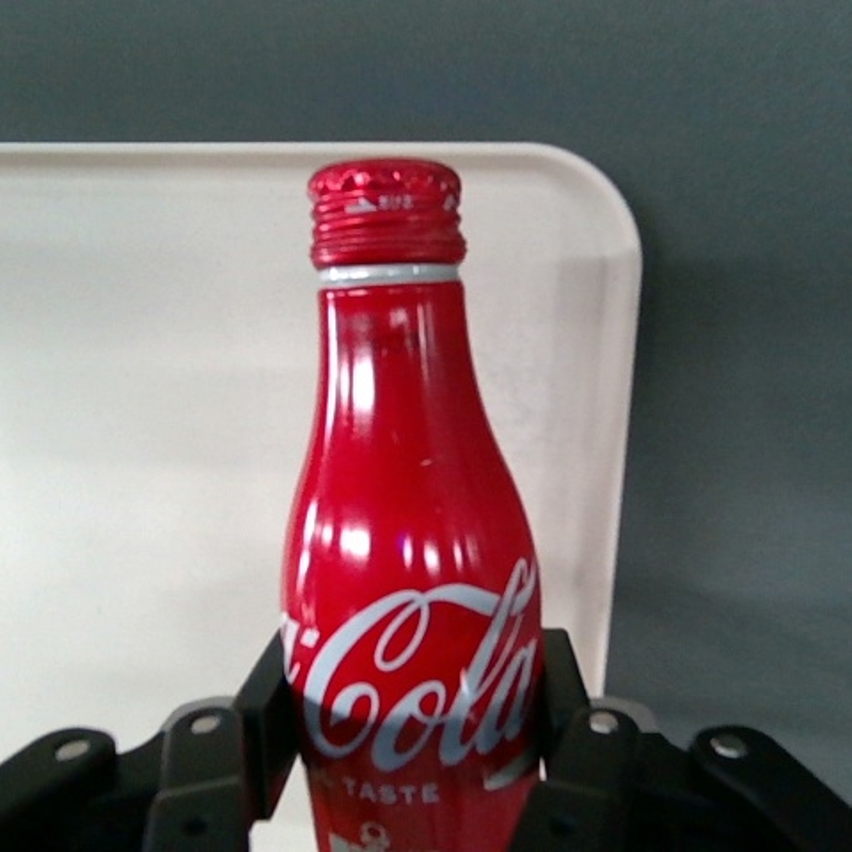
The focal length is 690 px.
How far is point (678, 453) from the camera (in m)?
0.205
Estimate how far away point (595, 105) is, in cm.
19.7
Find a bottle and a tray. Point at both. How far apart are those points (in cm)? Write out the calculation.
Bottle: pixel (410, 575), depth ≈ 10.6 cm
Tray: pixel (100, 306), depth ≈ 23.5 cm
Difference across the image ≈ 13.3 cm
Depth difference = 23.5 − 10.6 = 12.9 cm
Straight-line distance = √(difference across the image² + depth difference²) = √(13.3² + 12.9²) = 18.5 cm
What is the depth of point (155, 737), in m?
0.107
